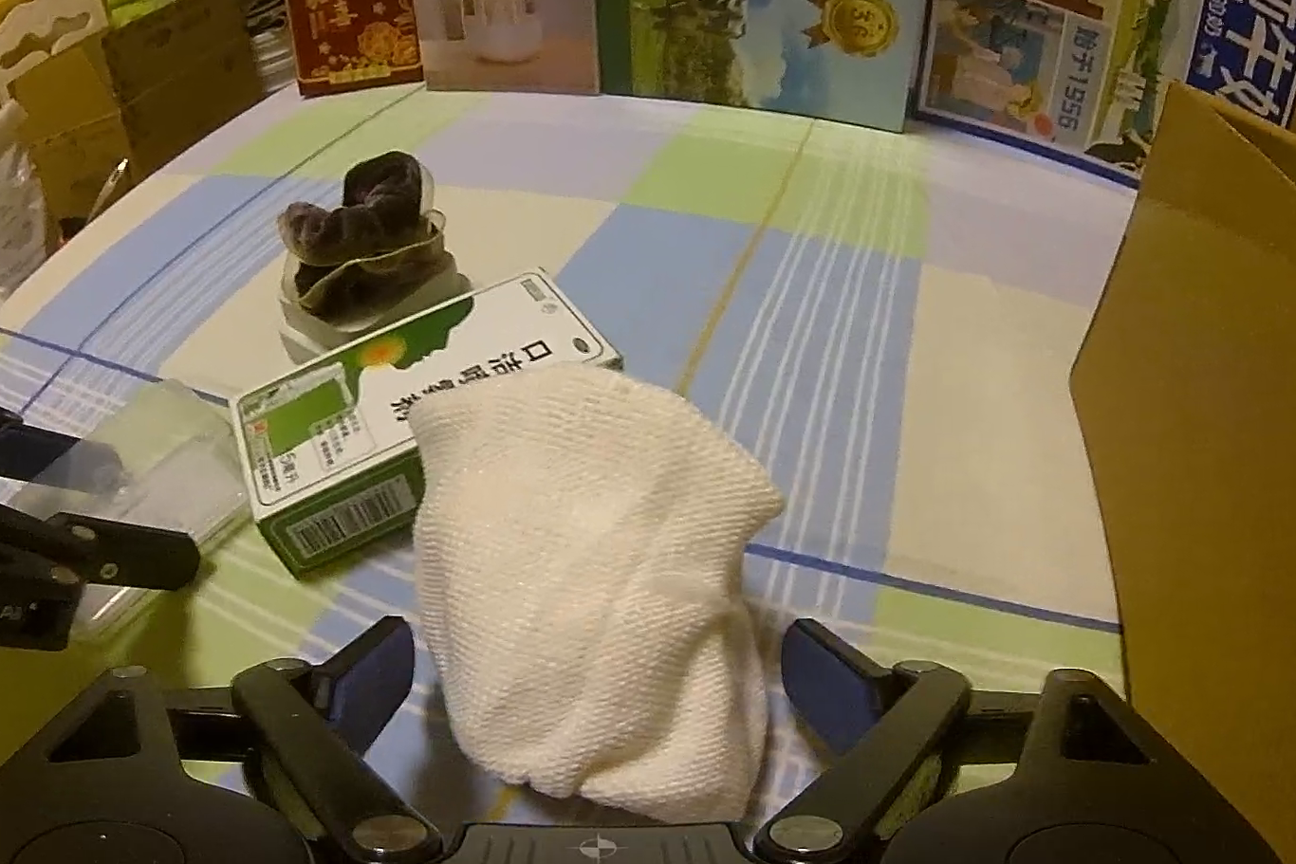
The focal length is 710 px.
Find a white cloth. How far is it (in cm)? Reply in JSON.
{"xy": [600, 591], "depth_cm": 11.1}
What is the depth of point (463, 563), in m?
0.120
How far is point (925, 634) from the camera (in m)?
0.171
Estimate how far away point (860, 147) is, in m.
0.369
